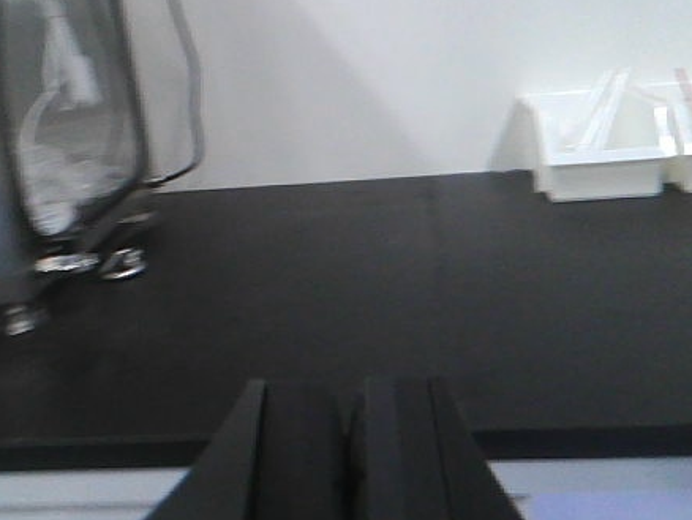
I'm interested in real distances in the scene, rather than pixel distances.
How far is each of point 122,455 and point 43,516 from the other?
104mm

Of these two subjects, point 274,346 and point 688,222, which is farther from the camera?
point 688,222

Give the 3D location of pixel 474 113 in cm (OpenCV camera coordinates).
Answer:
(19.6, -22.3, 118.0)

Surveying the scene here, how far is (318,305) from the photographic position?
735 millimetres

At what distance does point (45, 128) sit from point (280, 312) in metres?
0.324

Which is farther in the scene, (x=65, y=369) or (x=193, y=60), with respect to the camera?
(x=193, y=60)

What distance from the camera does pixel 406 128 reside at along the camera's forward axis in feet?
3.920

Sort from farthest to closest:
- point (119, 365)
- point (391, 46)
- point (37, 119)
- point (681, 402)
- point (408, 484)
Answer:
point (391, 46)
point (37, 119)
point (119, 365)
point (681, 402)
point (408, 484)

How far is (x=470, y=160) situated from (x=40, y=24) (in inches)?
25.47

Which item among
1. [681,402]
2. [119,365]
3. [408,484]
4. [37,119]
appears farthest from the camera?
[37,119]

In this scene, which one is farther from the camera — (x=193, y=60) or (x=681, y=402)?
(x=193, y=60)

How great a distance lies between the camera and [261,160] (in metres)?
1.226

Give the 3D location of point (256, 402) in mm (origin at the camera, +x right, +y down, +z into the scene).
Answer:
(-13, 20, 113)

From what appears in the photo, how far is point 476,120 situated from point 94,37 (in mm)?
560

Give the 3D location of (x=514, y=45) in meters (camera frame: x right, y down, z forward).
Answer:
(0.248, -0.316, 1.143)

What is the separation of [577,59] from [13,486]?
0.933 metres

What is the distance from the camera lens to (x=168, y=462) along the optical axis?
1.790 feet

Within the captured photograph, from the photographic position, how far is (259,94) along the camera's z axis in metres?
1.191

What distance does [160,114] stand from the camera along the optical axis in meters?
1.207

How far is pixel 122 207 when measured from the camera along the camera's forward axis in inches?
38.11

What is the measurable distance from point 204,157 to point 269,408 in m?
1.153

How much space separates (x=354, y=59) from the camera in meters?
1.165

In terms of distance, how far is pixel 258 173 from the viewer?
1234 mm
